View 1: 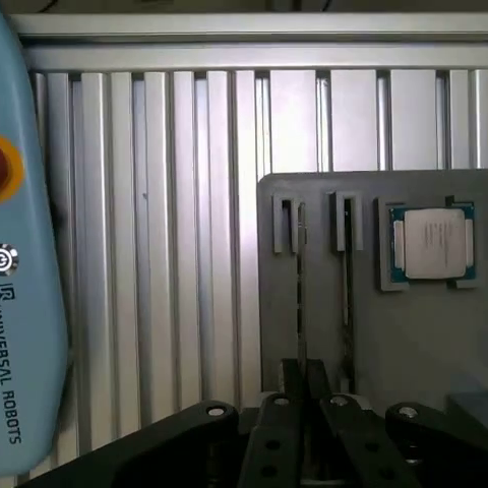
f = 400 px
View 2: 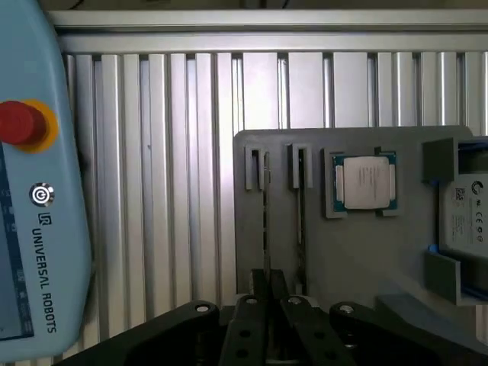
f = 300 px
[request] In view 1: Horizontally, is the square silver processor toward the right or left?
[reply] Right
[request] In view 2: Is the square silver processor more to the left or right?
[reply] Right
